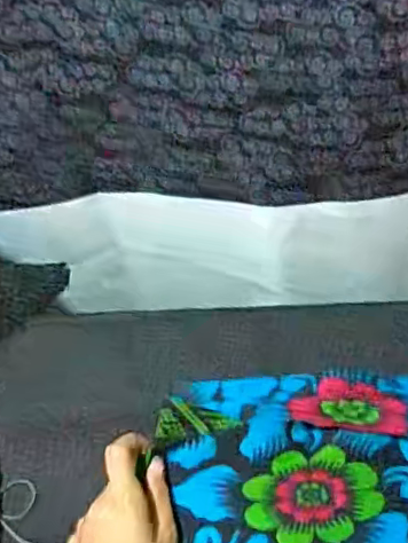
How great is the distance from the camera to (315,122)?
67.1cm

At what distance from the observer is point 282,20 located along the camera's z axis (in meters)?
0.60

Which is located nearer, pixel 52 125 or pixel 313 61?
pixel 313 61

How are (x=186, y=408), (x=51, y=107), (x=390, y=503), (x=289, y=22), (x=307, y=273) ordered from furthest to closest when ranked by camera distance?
(x=307, y=273) > (x=51, y=107) > (x=289, y=22) > (x=186, y=408) > (x=390, y=503)

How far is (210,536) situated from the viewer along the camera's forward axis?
0.44 meters

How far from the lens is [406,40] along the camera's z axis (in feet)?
1.98

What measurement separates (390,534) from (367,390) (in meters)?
0.11

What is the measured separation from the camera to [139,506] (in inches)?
17.27

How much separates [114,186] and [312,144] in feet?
0.77

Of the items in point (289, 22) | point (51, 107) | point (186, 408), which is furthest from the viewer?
point (51, 107)

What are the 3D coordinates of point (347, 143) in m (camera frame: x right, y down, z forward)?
(0.150, -0.131, 0.686)

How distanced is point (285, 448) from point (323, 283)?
0.40 metres

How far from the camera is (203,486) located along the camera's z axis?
462mm

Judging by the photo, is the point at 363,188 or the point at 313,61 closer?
the point at 313,61

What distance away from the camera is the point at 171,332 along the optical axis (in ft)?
1.98

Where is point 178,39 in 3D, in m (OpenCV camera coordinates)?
(-0.021, -0.209, 0.636)

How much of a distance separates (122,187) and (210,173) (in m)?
0.11

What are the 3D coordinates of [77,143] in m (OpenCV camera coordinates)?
(-0.131, -0.133, 0.741)

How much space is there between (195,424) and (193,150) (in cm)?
34.8

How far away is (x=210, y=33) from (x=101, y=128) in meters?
0.17

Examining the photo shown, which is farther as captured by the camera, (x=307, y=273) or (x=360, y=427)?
(x=307, y=273)

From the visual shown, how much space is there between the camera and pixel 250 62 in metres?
0.64

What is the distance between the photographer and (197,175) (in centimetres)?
75.2
